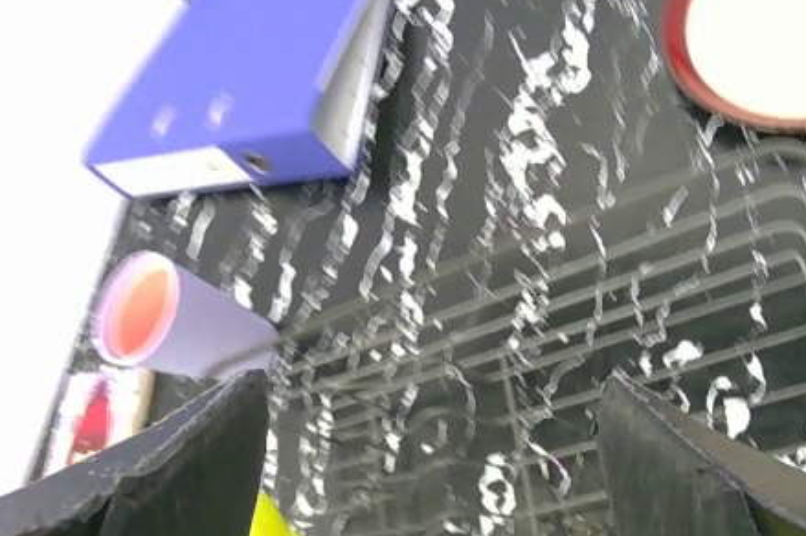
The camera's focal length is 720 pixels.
[request] Looking at the image, is the dish rack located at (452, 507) situated on the gripper's left or right? Format: JSON
[reply] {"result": "right"}
[request] What distance along the pointing axis separates the jaws from the dish rack in millimetres? Format: JSON
[reply] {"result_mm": 126}
